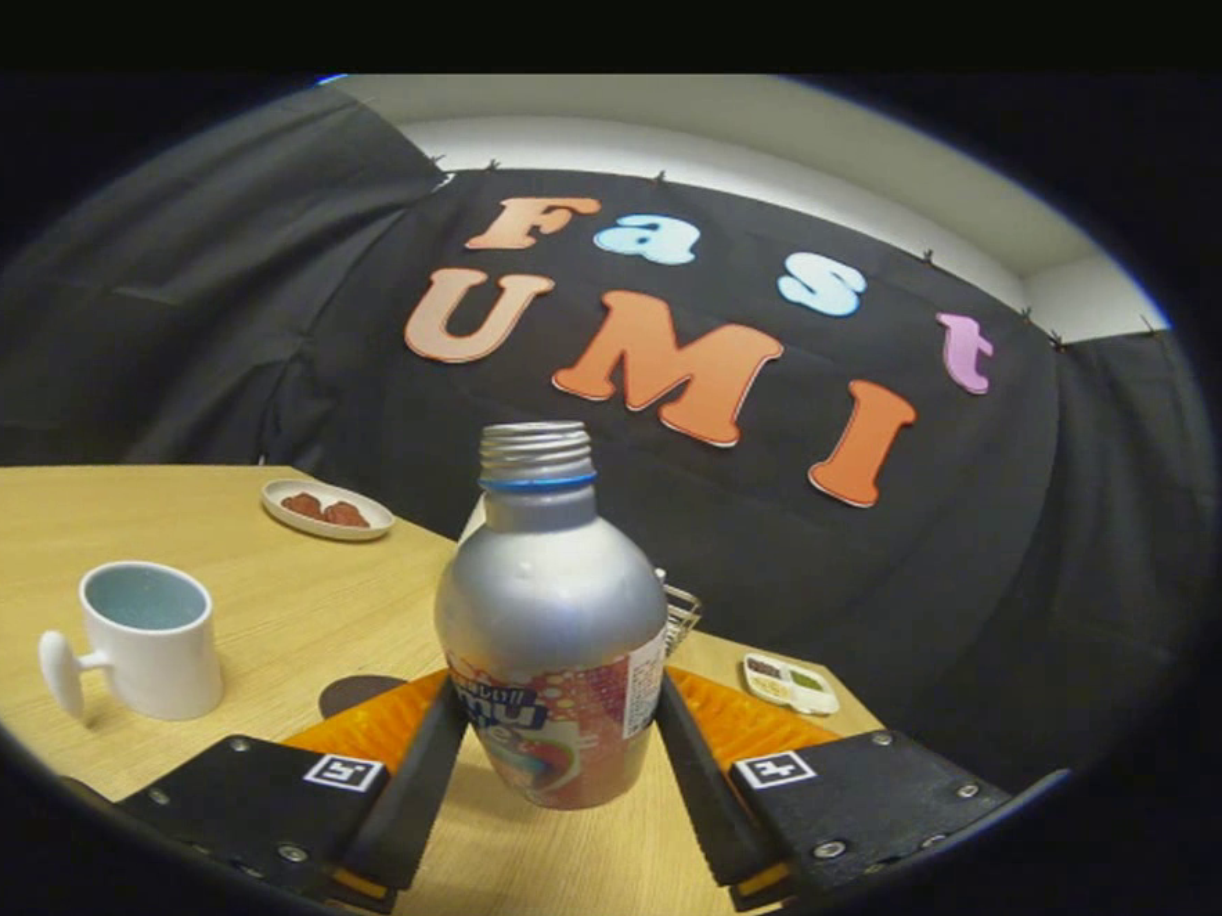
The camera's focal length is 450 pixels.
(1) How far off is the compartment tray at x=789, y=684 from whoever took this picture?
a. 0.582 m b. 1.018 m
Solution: a
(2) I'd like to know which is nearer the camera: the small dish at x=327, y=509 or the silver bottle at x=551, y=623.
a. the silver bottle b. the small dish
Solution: a
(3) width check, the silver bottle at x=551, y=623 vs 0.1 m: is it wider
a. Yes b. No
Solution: b
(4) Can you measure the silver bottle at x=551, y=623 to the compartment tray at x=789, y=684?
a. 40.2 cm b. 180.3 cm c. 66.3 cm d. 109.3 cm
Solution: c
